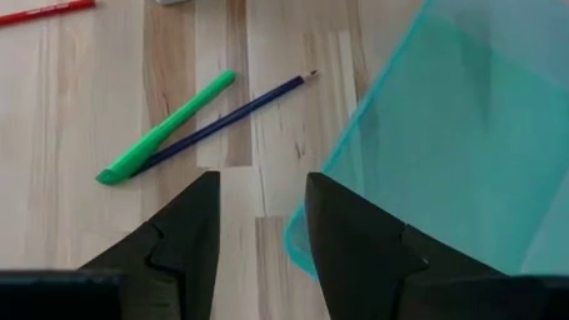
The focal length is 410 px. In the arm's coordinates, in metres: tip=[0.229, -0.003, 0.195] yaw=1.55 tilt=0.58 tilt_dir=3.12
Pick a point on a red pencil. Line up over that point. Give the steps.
Red pencil: at (0, 20)
Spot straight below the gripper: (247, 210)
Gap right in the picture ≈ -0.207 m
Gap up in the picture ≈ 0.156 m
Picture right, in the arm's axes = (cos(yaw), sin(yaw)) = (cos(1.55), sin(1.55)) = (0.021, 1.000)
Picture up, in the arm's axes = (-sin(yaw), cos(yaw)) = (-1.000, 0.021)
Move = gap right × picture right + gap up × picture up = -0.207 × (0.021, 1.000) + 0.156 × (-1.000, 0.021) = (-0.160, -0.204) m
Target = tip + move = (0.229, -0.003) + (-0.160, -0.204) = (0.069, -0.207) m
Distance to move = √((-0.160)² + (-0.204)²) = 0.259 m
Lined up before the move (within 0.02 m)? 0.259 ≥ 0.02, so no
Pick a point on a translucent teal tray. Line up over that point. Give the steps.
Translucent teal tray: at (484, 145)
Spot straight below the gripper: (247, 210)
Gap right in the picture ≈ 0.194 m
Gap up in the picture ≈ 0.051 m
Picture right, in the arm's axes = (cos(yaw), sin(yaw)) = (cos(1.55), sin(1.55)) = (0.021, 1.000)
Picture up, in the arm's axes = (-sin(yaw), cos(yaw)) = (-1.000, 0.021)
Move = gap right × picture right + gap up × picture up = 0.194 × (0.021, 1.000) + 0.051 × (-1.000, 0.021) = (-0.047, 0.195) m
Target = tip + move = (0.229, -0.003) + (-0.047, 0.195) = (0.182, 0.192) m
Distance to move = √((-0.047)² + 0.195²) = 0.201 m
Lined up before the move (within 0.02 m)? 0.201 ≥ 0.02, so no
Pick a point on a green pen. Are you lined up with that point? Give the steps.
Green pen: at (118, 173)
Spot straight below the gripper: (247, 210)
Gap right in the picture ≈ -0.100 m
Gap up in the picture ≈ 0.028 m
Picture right, in the arm's axes = (cos(yaw), sin(yaw)) = (cos(1.55), sin(1.55)) = (0.021, 1.000)
Picture up, in the arm's axes = (-sin(yaw), cos(yaw)) = (-1.000, 0.021)
Move = gap right × picture right + gap up × picture up = -0.100 × (0.021, 1.000) + 0.028 × (-1.000, 0.021) = (-0.030, -0.099) m
Target = tip + move = (0.229, -0.003) + (-0.030, -0.099) = (0.199, -0.102) m
Distance to move = √((-0.030)² + (-0.099)²) = 0.103 m
Lined up (within 0.02 m)? 0.103 ≥ 0.02, so no
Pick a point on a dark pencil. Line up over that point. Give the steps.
Dark pencil: at (225, 120)
Spot straight below the gripper: (247, 210)
Gap right in the picture ≈ -0.017 m
Gap up in the picture ≈ 0.071 m
Picture right, in the arm's axes = (cos(yaw), sin(yaw)) = (cos(1.55), sin(1.55)) = (0.021, 1.000)
Picture up, in the arm's axes = (-sin(yaw), cos(yaw)) = (-1.000, 0.021)
Move = gap right × picture right + gap up × picture up = -0.017 × (0.021, 1.000) + 0.071 × (-1.000, 0.021) = (-0.071, -0.016) m
Target = tip + move = (0.229, -0.003) + (-0.071, -0.016) = (0.158, -0.019) m
Distance to move = √((-0.071)² + (-0.016)²) = 0.073 m
Lined up before the move (within 0.02 m)? 0.073 ≥ 0.02, so no
